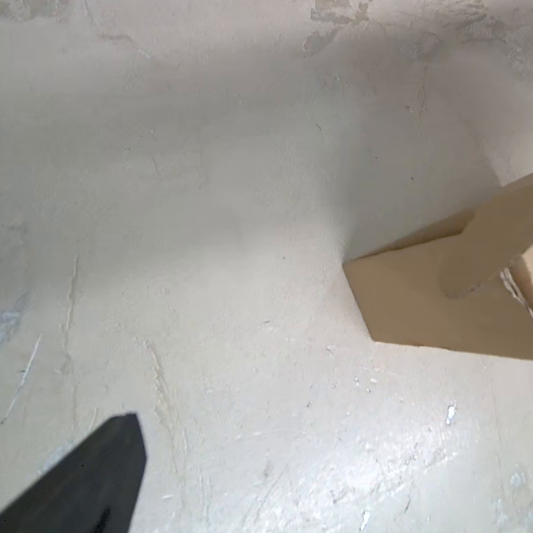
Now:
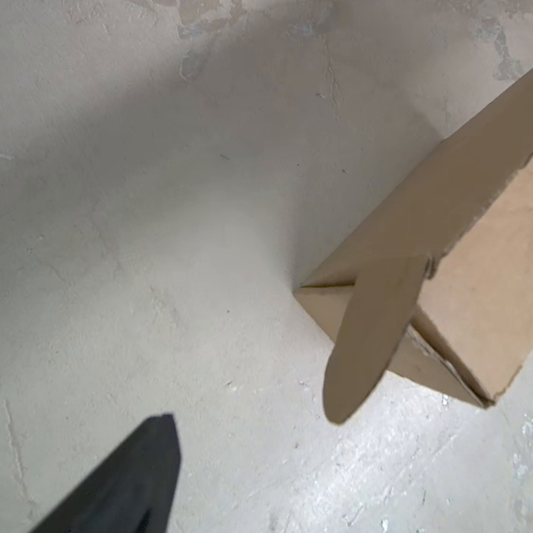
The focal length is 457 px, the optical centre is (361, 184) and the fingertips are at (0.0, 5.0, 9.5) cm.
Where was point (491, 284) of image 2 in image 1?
out of view
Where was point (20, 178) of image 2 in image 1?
[151, 76]
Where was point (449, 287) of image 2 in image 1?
out of view
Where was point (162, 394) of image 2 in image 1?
[208, 307]
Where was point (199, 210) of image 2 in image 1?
[285, 162]
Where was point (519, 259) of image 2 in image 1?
out of view
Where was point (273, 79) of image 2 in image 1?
[375, 80]
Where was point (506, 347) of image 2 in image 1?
out of view
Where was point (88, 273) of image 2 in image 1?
[180, 177]
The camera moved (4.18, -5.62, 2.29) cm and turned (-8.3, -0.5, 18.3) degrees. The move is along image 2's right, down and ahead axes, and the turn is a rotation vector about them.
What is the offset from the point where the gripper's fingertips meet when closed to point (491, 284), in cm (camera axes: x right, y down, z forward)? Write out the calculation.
Same point in image 1: out of view, so can't triangulate
Depth: about 15.2 cm
Right of the camera: about 4.3 cm
Down from the camera: about 3.1 cm
From the fingertips = (right, down, depth) - fingertips = (4.3, 3.1, 15.2) - (0.0, 5.0, 9.5) = (4.3, -1.9, 5.7) cm
Would closing now pinch that exact spot? no
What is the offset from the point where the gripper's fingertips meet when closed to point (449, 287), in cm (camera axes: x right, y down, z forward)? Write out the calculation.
Same point in image 1: out of view, so can't triangulate
Depth: about 14.7 cm
Right of the camera: about 2.8 cm
Down from the camera: about 3.1 cm
From the fingertips = (right, down, depth) - fingertips = (2.8, 3.1, 14.7) - (0.0, 5.0, 9.5) = (2.8, -1.9, 5.2) cm
Would closing now pinch that exact spot? no
